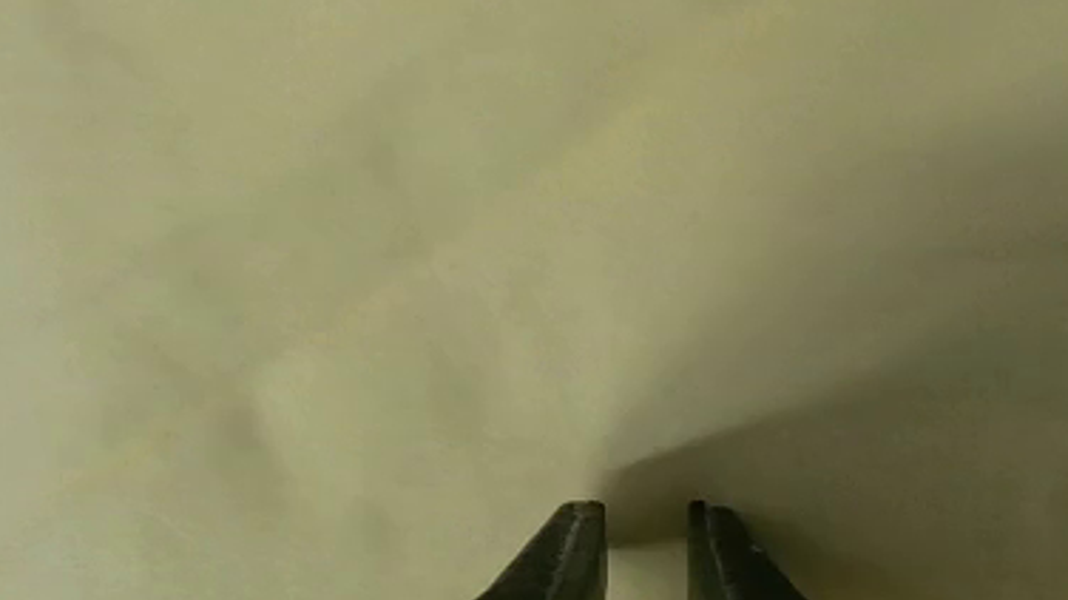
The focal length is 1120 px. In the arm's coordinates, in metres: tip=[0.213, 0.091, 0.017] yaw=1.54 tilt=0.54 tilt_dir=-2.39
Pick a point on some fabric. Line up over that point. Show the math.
Fabric: pixel (972, 137)
Going straight down, the gripper lands at: (683, 477)
Offset right in the picture ≈ 0.034 m
Offset up in the picture ≈ 0.053 m
Picture right, in the arm's axes = (cos(yaw), sin(yaw)) = (cos(1.54), sin(1.54)) = (0.031, 1.000)
Picture up, in the arm's axes = (-sin(yaw), cos(yaw)) = (-1.000, 0.031)
Move = offset right × picture right + offset up × picture up = 0.034 × (0.031, 1.000) + 0.053 × (-1.000, 0.031) = (-0.052, 0.036) m
Target = tip + move = (0.213, 0.091) + (-0.052, 0.036) = (0.161, 0.127) m
Length of the move = √((-0.052)² + 0.036²) = 0.063 m
Lined up to begin with (within 0.02 m)? 0.063 ≥ 0.02, so no
